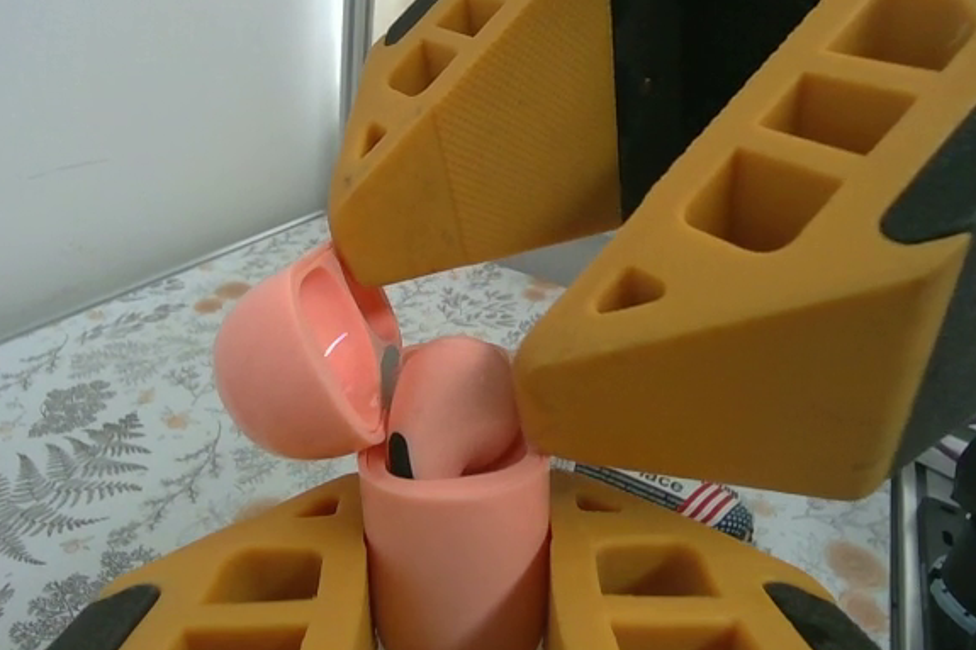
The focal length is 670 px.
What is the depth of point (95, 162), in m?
0.687
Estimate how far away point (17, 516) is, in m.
0.432
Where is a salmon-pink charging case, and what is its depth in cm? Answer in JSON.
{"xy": [304, 341], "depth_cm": 6.5}
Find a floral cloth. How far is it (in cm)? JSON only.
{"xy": [77, 452], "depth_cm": 48.8}
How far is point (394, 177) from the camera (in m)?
0.096
